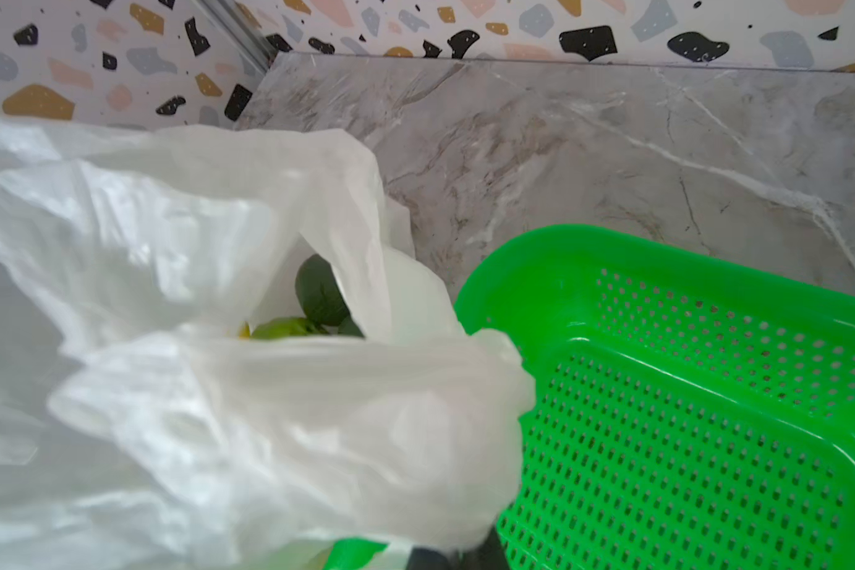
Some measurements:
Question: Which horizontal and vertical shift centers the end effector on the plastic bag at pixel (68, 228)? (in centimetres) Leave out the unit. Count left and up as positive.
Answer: 7.5, 5.9

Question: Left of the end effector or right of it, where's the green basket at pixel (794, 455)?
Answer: right

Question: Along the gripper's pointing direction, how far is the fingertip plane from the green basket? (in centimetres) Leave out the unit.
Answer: 10.8

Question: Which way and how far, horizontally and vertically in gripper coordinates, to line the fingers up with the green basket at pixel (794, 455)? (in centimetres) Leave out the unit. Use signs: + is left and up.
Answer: -19.8, -10.6

